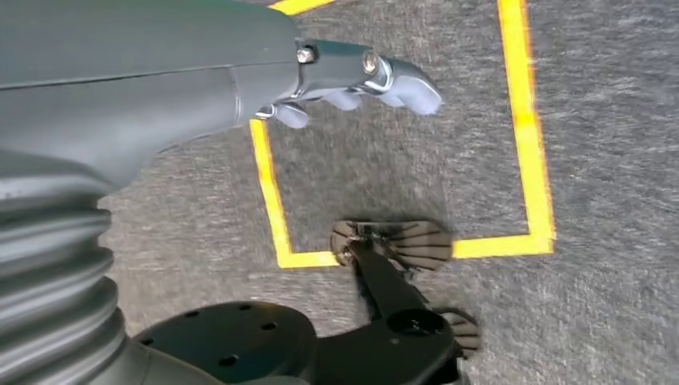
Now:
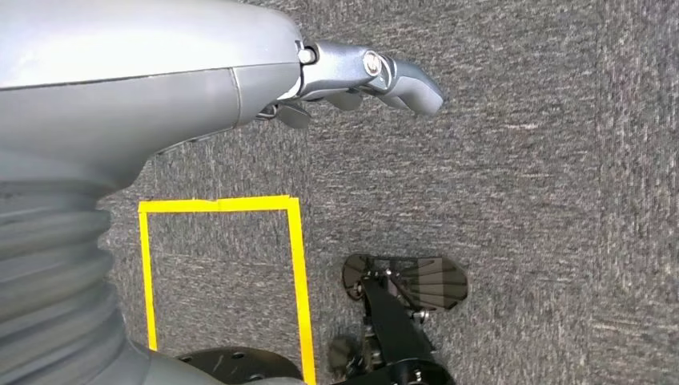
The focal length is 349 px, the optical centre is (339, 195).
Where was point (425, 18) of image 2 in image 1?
out of view
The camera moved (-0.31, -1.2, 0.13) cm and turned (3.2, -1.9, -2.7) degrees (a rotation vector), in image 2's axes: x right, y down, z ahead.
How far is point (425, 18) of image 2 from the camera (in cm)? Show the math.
Match in image 1: out of view, so can't triangulate
Depth ≈ 43.6 cm
